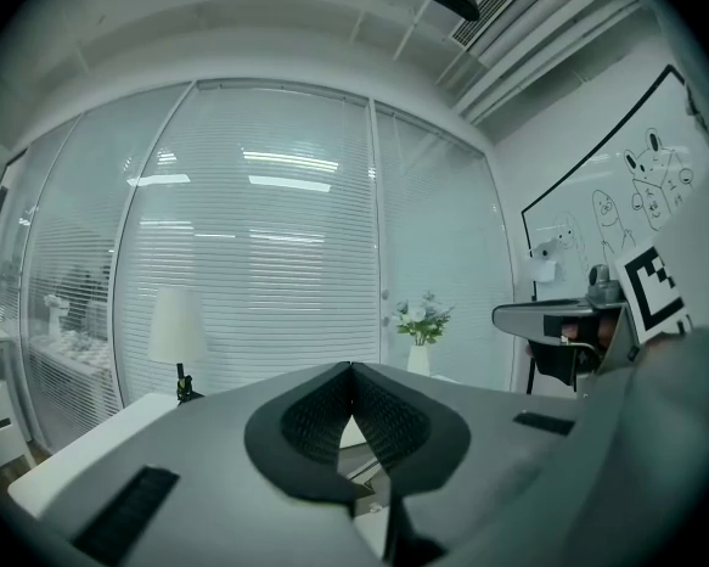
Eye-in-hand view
Prompt: Check whether the distance from the camera to point column 384, row 321 exceeds 170 centimetres. Return a boolean.
Response: False

Prompt: Estimate how far from the lens point column 304, row 187 is. Give it in centimeters. Round it. Don't use digits.
Response: Sixty-nine centimetres.

Prompt: Which one is closer to the lens, point column 241, row 191 or point column 418, row 312, in this image?
Response: Point column 418, row 312.

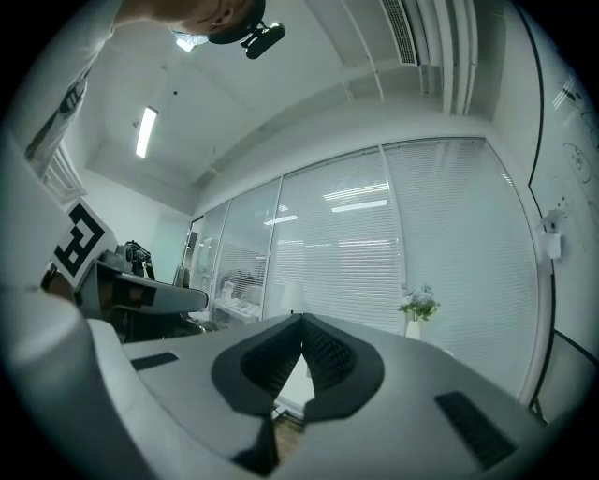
Prompt: Check whether the distance from the camera to point column 243, row 346 exceeds 3.1 centimetres. Return a boolean.
Response: True

Prompt: Estimate how far from the lens point column 283, row 128 is. Give it in centimeters. Round it. Don't use digits.
Response: Two hundred nineteen centimetres.

Prompt: Which one is closer to the lens, point column 346, row 196 or point column 412, row 290, in this image?
Response: Point column 412, row 290.

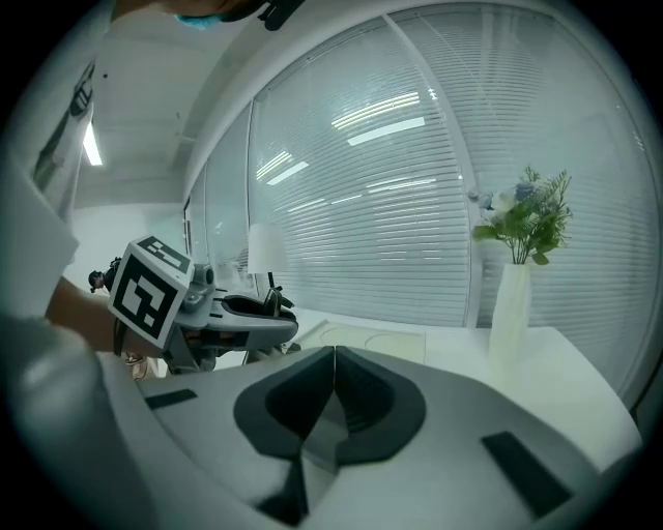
Prompt: Check whether the distance from the camera to point column 381, row 258 exceeds 37 centimetres. Return a boolean.
Response: True

Prompt: Estimate how far from the lens point column 327, row 182 is. Give it in centimeters. Round it. Don't use digits.
Response: Fifty-nine centimetres.

Prompt: Which one is closer to the lens, point column 415, row 226 or point column 249, row 316, in this image?
Response: Point column 249, row 316.

